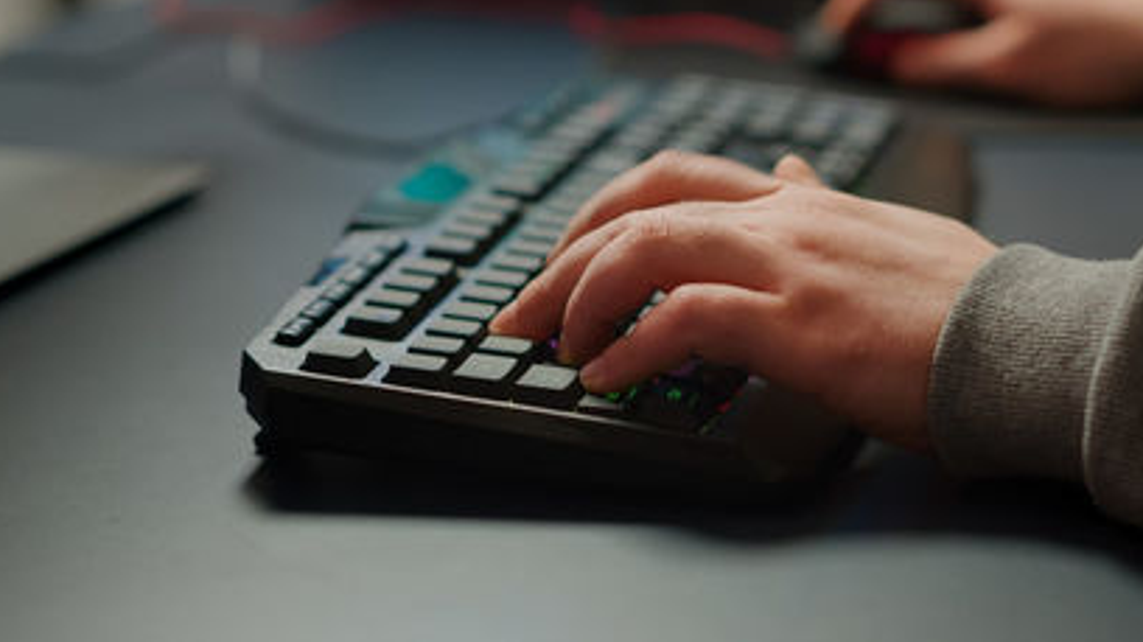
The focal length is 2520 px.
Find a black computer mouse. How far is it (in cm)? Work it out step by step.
Position in the image: (881, 32)
Endpoints: (797, 54), (970, 7)
Size in the image = sqrt((970 - 797)**2 + (54 - 7)**2) = 179 px
Physical size ~ 10.7 cm
Distance = focal length * physical size / size in the image = 2520 * 10.7 / 179 = 150.6 cm
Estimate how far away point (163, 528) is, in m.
0.883
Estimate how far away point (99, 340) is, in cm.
103.7
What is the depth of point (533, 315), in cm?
95.1
